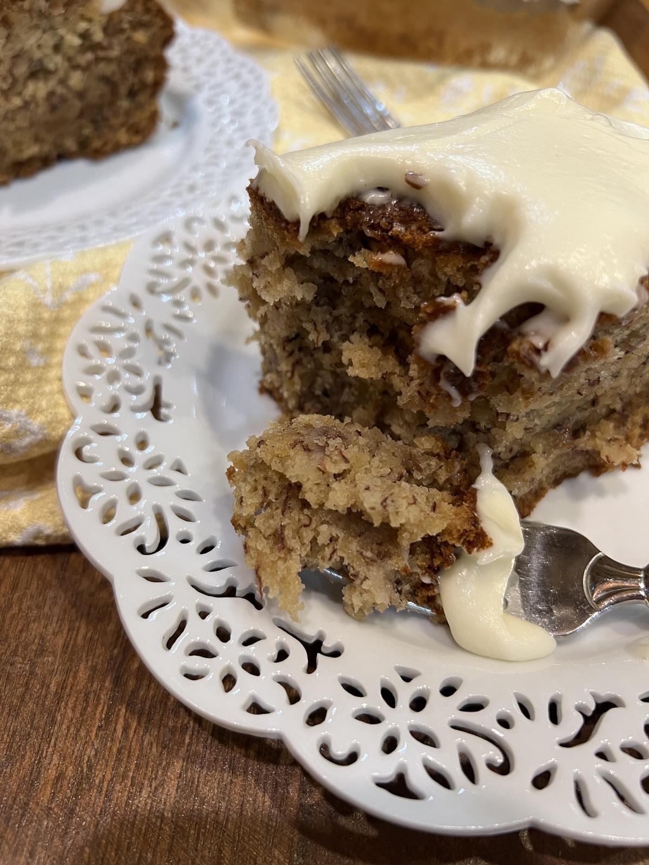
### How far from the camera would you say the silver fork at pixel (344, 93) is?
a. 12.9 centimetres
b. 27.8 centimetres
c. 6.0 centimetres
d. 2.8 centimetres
b.

